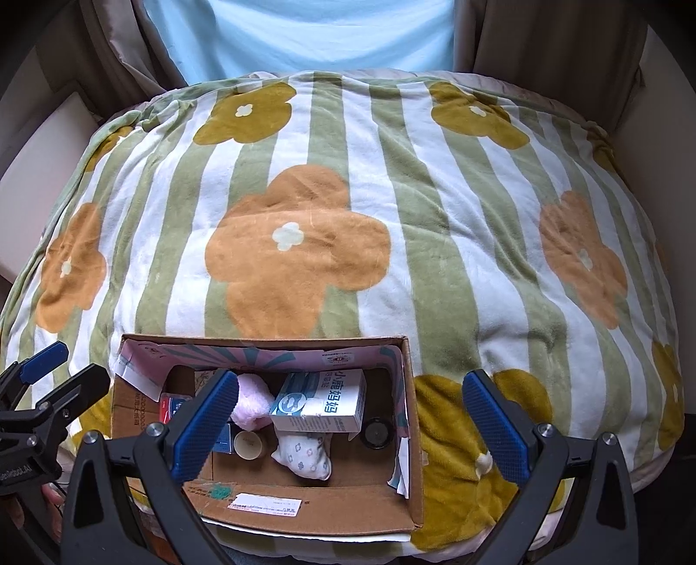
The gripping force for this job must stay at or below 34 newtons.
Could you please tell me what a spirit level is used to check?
A spirit level is used to check whether a surface is perfectly horizontal or vertical.

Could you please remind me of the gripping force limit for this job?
The gripping force limit for this job is 34 newtons.

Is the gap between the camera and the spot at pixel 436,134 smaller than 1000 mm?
yep

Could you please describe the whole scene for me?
A bed with a green and white striped, flower-patterned cover fills most of the view, with curtains behind it. An open cardboard box holding several small items is in the foreground. Dark gripper parts with blue pads reach in from the lower edge and the left side.

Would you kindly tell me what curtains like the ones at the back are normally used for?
Curtains are normally used to cover a window, keeping out light and giving privacy.

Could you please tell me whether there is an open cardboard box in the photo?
Yes, there is an open cardboard box near the bottom of the photo.

